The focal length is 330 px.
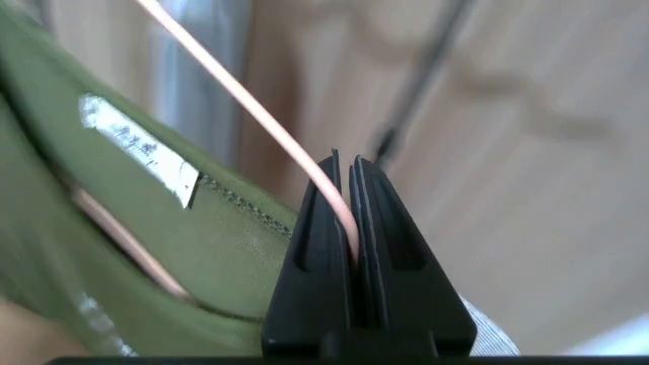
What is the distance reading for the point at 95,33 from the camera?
819 millimetres

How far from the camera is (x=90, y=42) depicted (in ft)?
2.76

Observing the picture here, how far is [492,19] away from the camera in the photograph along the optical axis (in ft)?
1.88

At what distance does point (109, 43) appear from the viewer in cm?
81.8

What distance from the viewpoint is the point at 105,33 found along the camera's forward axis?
2.640ft
